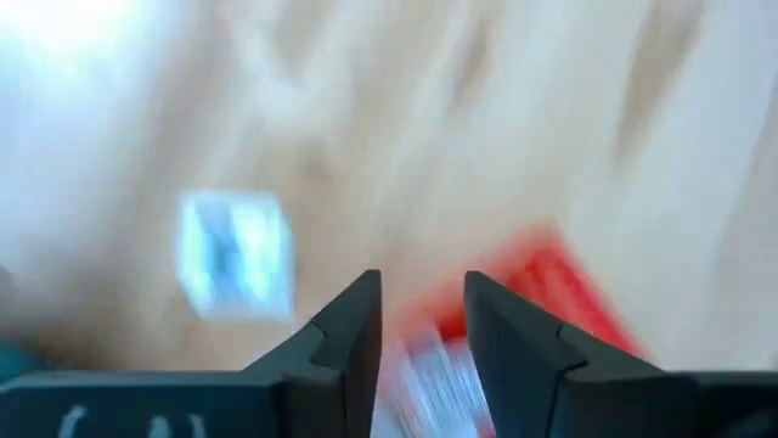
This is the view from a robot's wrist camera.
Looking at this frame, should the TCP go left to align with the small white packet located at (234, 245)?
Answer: Yes.
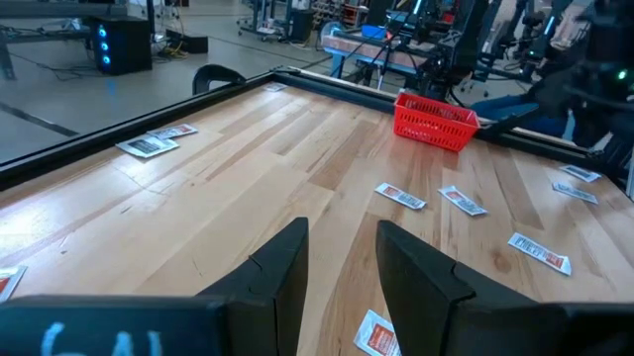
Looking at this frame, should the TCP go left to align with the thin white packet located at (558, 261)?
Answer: No.
